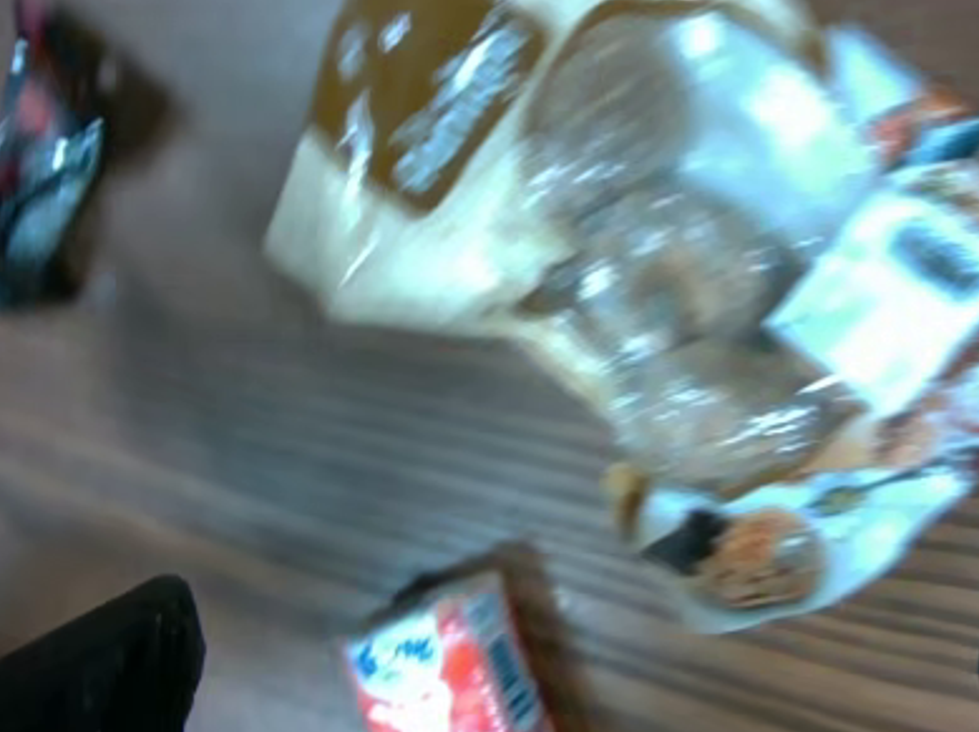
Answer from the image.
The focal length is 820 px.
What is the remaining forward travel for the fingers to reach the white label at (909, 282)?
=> 0.11 m
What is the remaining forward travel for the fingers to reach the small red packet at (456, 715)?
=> 0.10 m
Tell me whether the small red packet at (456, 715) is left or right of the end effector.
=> Left
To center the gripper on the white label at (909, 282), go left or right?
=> Right
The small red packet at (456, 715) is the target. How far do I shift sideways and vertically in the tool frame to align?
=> Left by 0.04 m / down by 0.14 m
